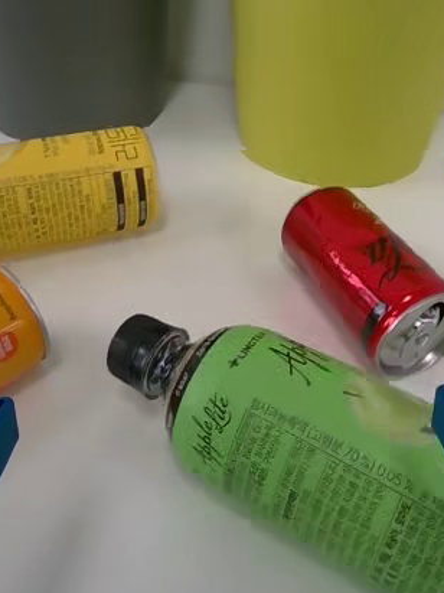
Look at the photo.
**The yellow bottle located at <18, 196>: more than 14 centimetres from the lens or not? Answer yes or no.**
Yes

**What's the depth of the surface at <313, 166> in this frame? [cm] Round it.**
41 centimetres

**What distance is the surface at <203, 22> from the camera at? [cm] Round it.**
52 centimetres

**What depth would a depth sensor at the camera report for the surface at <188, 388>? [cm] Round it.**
21 centimetres

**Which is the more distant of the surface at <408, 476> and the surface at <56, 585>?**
The surface at <56, 585>

